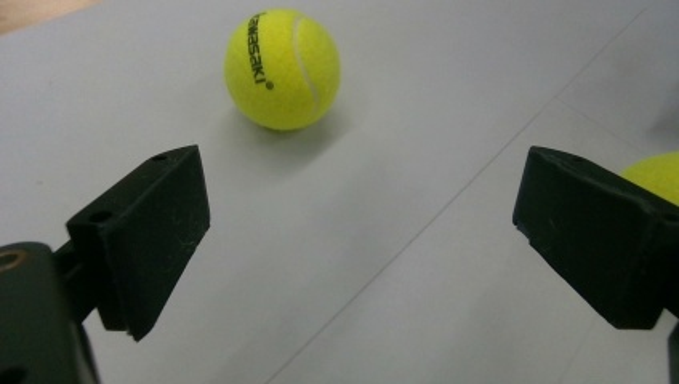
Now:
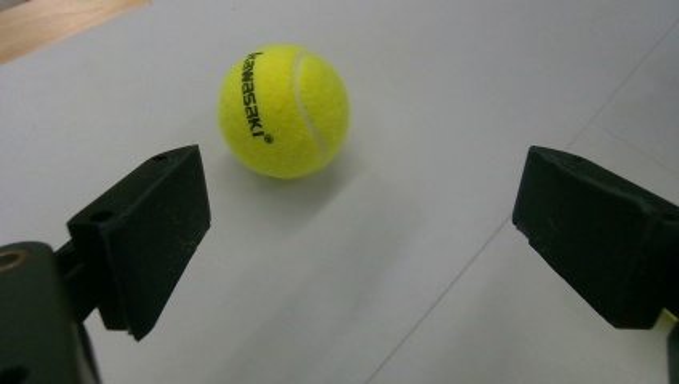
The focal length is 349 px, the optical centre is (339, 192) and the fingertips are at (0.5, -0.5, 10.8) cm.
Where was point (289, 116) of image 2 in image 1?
[288, 65]
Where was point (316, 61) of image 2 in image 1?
[312, 22]
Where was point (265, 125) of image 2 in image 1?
[266, 72]
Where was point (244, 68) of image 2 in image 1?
[249, 24]
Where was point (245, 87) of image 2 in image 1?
[251, 39]
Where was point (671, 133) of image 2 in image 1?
[625, 110]
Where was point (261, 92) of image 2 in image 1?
[265, 43]
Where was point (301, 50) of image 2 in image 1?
[300, 13]
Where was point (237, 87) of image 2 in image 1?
[243, 40]
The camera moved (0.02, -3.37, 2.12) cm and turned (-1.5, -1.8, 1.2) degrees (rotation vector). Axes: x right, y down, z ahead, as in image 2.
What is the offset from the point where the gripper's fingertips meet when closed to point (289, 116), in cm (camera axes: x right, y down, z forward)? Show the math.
In image 1: (288, 65)
Lens distortion: small
Without the rotation = (288, 65) rotated by (1.5, 1.8, -1.2) degrees = (296, 56)
Shift in y = 56 - 116 = -60 px
Pixels from centre = 56 - 192 = -136 px
Depth = (focal length × move down - pixels from centre × move ahead) / shift = (349 × (-3.37) - (-136) × 2.12) / (-60) = (-1176.13 - (-288.32)) / (-60) = -887.81 / (-60) = 14.8 cm
Right of the camera = (x - centre x) × depth / focal length = (289 - 339) × 14.8 / 349 = -2.1 cm
Down from the camera = (y - centre y) × depth / focal length = (116 - 192) × 14.8 / 349 = -3.2 cm
From the fingertips = (right, down, depth) - fingertips = (-2.1, -3.2, 14.8) - (0.5, -0.5, 10.8) = (-2.6, -2.7, 4.0) cm
Would closing now pinch that exact spot? no
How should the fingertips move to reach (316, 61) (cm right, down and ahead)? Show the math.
In image 1: (312, 22)
Lens distortion: small
Without the rotation = (312, 22) rotated by (1.5, 1.8, -1.2) degrees = (319, 11)
Shift in y = 11 - 61 = -50 px
Pixels from centre = 11 - 192 = -181 px
Depth = (focal length × move down - pixels from centre × move ahead) / shift = (349 × (-3.37) - (-181) × 2.12) / (-50) = (-1176.13 - (-383.72)) / (-50) = -792.41 / (-50) = 15.8 cm
Right of the camera = (x - centre x) × depth / focal length = (316 - 339) × 15.8 / 349 = -1.0 cm
Down from the camera = (y - centre y) × depth / focal length = (61 - 192) × 15.8 / 349 = -5.9 cm
From the fingertips = (right, down, depth) - fingertips = (-1.0, -5.9, 15.8) - (0.5, -0.5, 10.8) = (-1.5, -5.4, 5.0) cm
Would closing now pinch that exact spot? no
